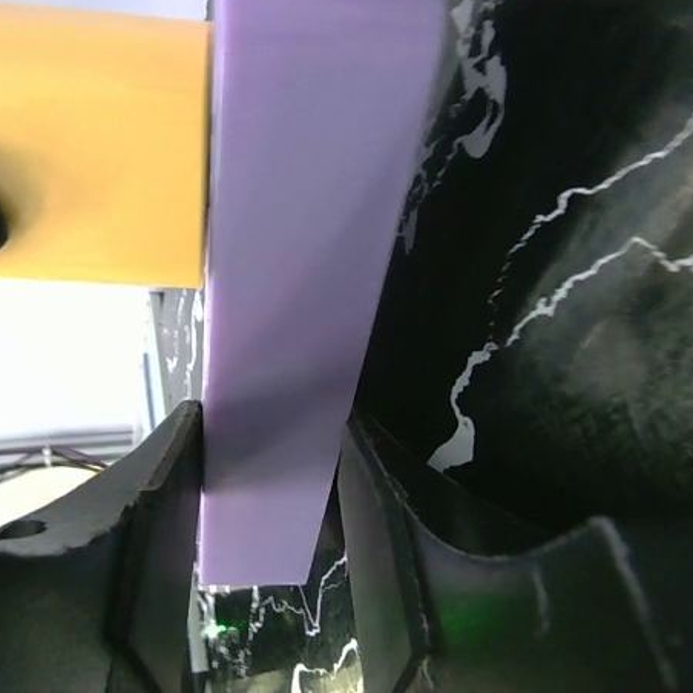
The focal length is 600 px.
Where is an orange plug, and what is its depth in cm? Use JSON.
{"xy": [57, 141], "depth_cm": 8.5}
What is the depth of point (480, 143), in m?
0.110
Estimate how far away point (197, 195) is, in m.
0.091
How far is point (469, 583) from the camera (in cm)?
4.8
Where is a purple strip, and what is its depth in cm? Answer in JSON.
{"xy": [302, 264], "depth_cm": 10.1}
